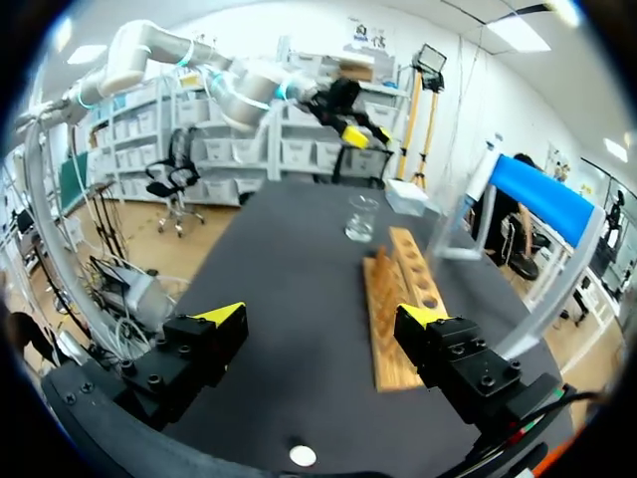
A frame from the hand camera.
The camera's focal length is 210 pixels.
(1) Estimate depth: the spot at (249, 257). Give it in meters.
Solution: ~0.38 m.
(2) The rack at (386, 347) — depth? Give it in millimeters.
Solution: ~230 mm.
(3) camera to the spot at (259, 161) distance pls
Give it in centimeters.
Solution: ~182 cm.
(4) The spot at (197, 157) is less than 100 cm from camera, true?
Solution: No.
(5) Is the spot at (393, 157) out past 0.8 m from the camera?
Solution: Yes.
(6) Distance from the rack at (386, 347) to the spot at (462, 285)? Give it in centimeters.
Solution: ~24 cm.
